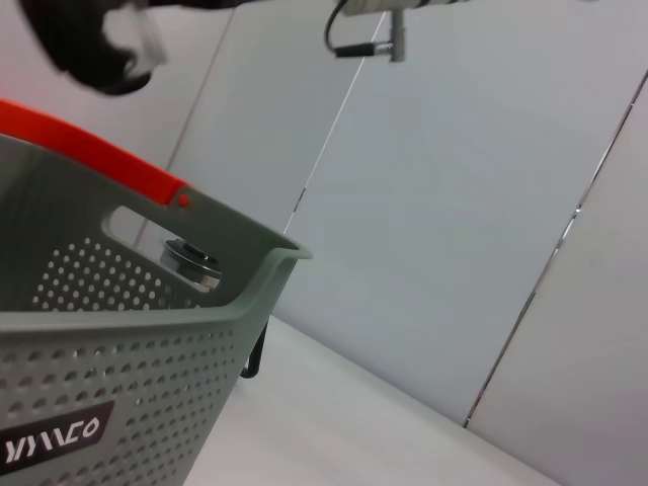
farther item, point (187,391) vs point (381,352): Point (381,352).
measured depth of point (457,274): 91.7 cm.
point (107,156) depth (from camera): 47.4 cm.
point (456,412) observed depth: 89.7 cm.
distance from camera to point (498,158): 91.0 cm.
